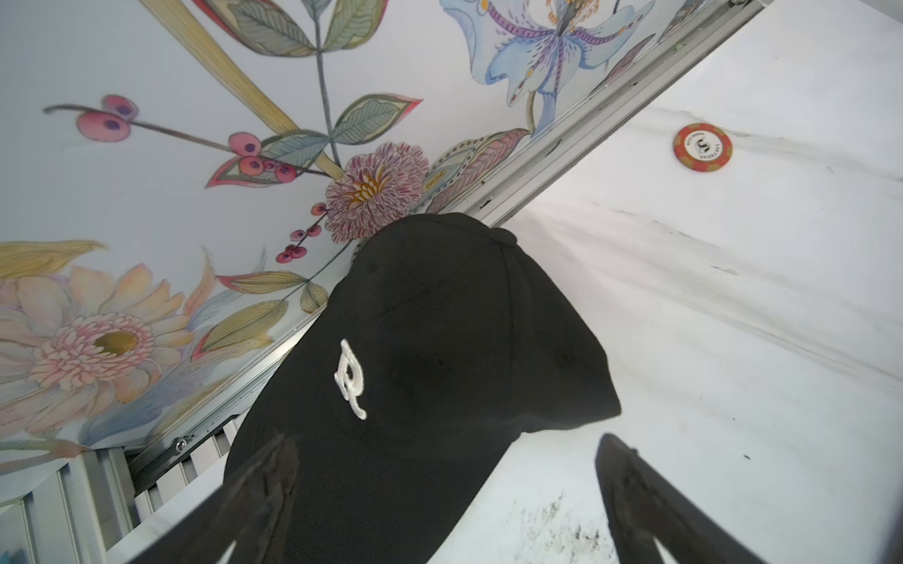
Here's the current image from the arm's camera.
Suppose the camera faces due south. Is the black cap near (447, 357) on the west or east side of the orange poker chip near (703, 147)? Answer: east
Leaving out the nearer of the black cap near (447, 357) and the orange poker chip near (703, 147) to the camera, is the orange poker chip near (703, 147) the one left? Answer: yes
